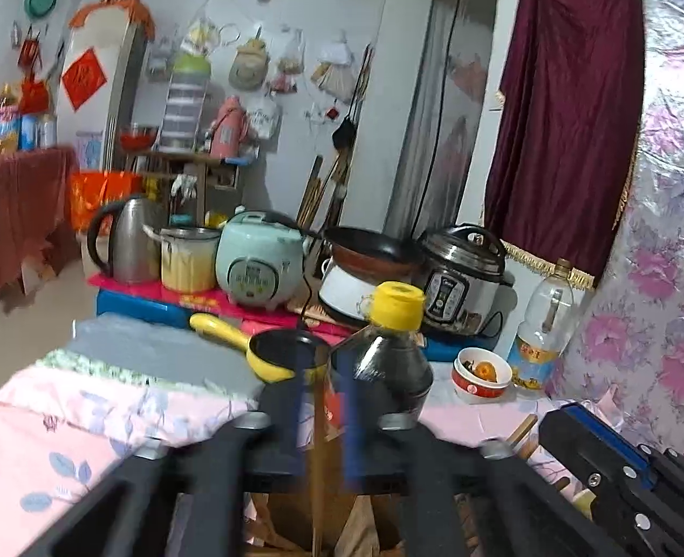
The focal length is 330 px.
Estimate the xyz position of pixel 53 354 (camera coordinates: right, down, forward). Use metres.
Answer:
(-0.488, 0.133, 0.395)

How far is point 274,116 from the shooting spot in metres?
1.943

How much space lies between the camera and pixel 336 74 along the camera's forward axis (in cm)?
191.4

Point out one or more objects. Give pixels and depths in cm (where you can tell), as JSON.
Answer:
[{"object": "chopstick", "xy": [317, 478]}, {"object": "yellow ladle-pan", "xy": [269, 354], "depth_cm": 53.5}]

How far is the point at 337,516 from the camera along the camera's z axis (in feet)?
0.635

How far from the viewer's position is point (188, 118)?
1615 millimetres

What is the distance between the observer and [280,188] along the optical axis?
2195mm

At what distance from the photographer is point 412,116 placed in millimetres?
1941

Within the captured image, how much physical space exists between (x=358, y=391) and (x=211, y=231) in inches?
30.18

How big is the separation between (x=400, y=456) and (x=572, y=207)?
802 millimetres

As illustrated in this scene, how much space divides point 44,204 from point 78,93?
86.6cm

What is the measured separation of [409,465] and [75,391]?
0.474 metres

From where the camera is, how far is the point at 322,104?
1.999m

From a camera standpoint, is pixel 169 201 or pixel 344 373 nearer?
pixel 344 373

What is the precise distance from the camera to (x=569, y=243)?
637 millimetres

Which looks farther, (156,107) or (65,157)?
(156,107)

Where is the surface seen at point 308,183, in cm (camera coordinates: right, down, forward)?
(-22.3, -64.4, 219.7)

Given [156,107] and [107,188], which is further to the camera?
[156,107]
